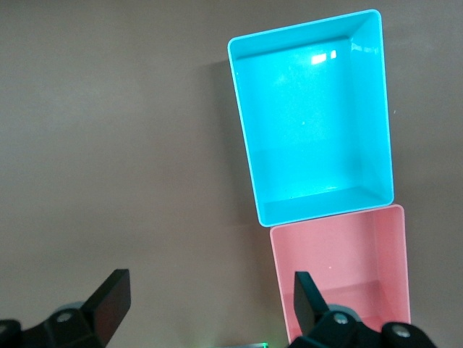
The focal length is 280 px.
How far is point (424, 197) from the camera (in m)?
0.583
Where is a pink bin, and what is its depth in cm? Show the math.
Position in the image: (352, 253)
Endpoints: (279, 286), (406, 264)
Span in pixels = sqrt((406 - 279)^2 + (286 - 264)^2) = 129 px
True span: about 25.9 cm
Depth = focal length * true span / span in pixels = 280 * 25.9 / 129 = 56.2 cm
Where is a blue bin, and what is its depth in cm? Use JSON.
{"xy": [309, 80], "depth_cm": 53.8}
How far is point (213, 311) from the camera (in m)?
0.648
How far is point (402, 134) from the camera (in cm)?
55.7
